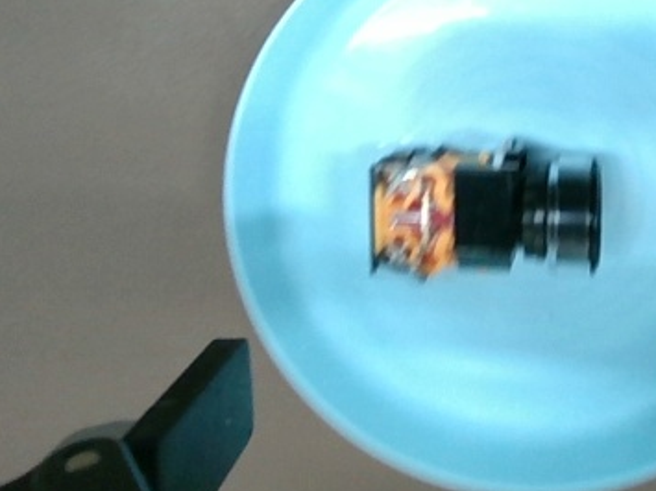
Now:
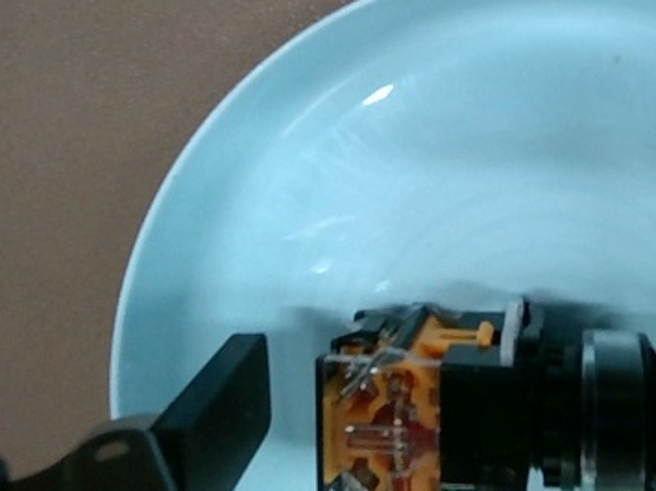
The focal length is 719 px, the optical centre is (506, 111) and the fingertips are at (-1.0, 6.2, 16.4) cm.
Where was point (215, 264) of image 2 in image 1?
[297, 107]
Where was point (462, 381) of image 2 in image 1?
[467, 181]
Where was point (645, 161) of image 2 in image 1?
[601, 42]
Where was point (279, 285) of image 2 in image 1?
[342, 121]
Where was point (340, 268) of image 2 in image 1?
[385, 113]
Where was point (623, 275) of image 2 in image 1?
[583, 123]
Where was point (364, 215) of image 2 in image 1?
[401, 77]
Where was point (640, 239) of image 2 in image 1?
[595, 97]
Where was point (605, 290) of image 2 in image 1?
[570, 134]
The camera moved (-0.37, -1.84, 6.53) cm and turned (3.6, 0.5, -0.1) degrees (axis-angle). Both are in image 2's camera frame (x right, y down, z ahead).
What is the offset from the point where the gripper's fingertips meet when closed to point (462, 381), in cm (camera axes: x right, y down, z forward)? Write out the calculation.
Match in image 1: (467, 181)
Lens distortion: small
Corrected for the turn = (467, 181) rotated by (-3.6, -0.5, 0.1) degrees = (460, 227)
Disparity in y = 227 - 381 = -154 px
Pixels from centre = 227 - 111 = 116 px
Depth = (focal length * move down - pixels from centre * move ahead) / disparity = (719 * (-1.84) - 116 * 6.53) / (-154) = (-1322.96 - 757.48) / (-154) = -2080.44 / (-154) = 13.5 cm
Right of the camera = (x - centre x) * depth / focal length = (462 - 506) * 13.5 / 719 = -0.8 cm
Down from the camera = (y - centre y) * depth / focal length = (381 - 111) * 13.5 / 719 = 5.1 cm
From the fingertips = (right, down, depth) - fingertips = (-0.8, 5.1, 13.5) - (-1.0, 6.2, 16.4) = (0.2, -1.1, -2.9) cm
Between the fingers? maybe
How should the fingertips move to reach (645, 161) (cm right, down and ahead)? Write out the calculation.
Match in image 1: (601, 42)
Lens distortion: small
Corrected for the turn = (601, 42) rotated by (-3.6, -0.5, 0.1) degrees = (594, 88)
Disparity in y = 88 - 161 = -73 px
Pixels from centre = 88 - 111 = -23 px
Depth = (focal length * move down - pixels from centre * move ahead) / disparity = (719 * (-1.84) - (-23) * 6.53) / (-73) = (-1322.96 - (-150.19)) / (-73) = -1172.77 / (-73) = 16.1 cm
Right of the camera = (x - centre x) * depth / focal length = (645 - 506) * 16.1 / 719 = 3.1 cm
Down from the camera = (y - centre y) * depth / focal length = (161 - 111) * 16.1 / 719 = 1.1 cm
From the fingertips = (right, down, depth) - fingertips = (3.1, 1.1, 16.1) - (-1.0, 6.2, 16.4) = (4.1, -5.1, -0.3) cm
Between the fingers? no
